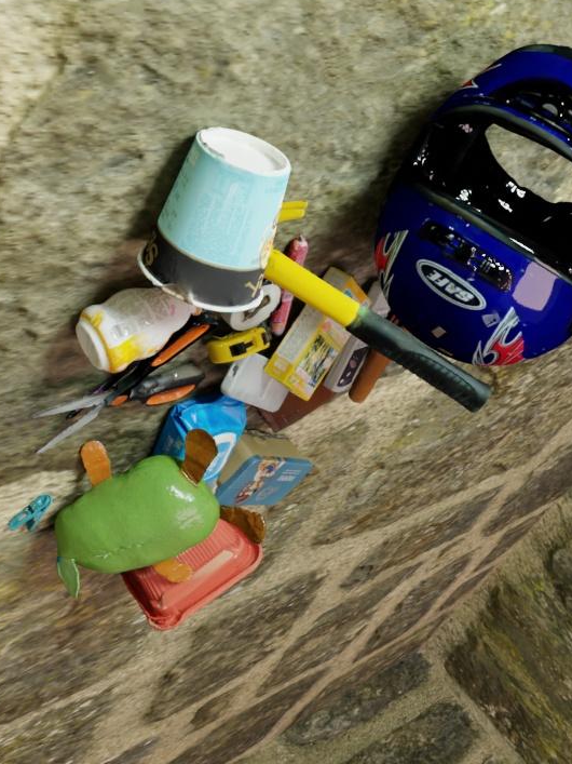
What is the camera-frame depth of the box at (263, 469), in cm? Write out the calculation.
Edges: (222, 469), (311, 468)
True span across the line of sight ≈ 11.7 cm
Apparent span = sqrt((311 - 222)^2 + (469 - 468)^2) = 89 px
Focal length ≈ 990 px
Distance = focal length * true span / apparent span = 990 * 11.7 / 89 = 130.1 cm
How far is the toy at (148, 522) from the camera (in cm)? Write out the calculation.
Edges: (56, 518), (222, 517)
True span across the line of sight ≈ 18.3 cm
Apparent span = sqrt((222 - 56)^2 + (518 - 517)^2) = 166 px
Distance = focal length * true span / apparent span = 990 * 18.3 / 166 = 109.1 cm
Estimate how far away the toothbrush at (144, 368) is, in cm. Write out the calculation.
Edges: (112, 403), (220, 324)
True span across the line of sight ≈ 13.2 cm
Apparent span = sqrt((220 - 112)^2 + (403 - 324)^2) = 134 px
Distance = focal length * true span / apparent span = 990 * 13.2 / 134 = 97.5 cm
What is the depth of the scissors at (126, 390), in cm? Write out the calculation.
Edges: (37, 418), (206, 313)
True span across the line of sight ≈ 19.5 cm
Apparent span = sqrt((206 - 37)^2 + (418 - 313)^2) = 199 px
Distance = focal length * true span / apparent span = 990 * 19.5 / 199 = 97.0 cm
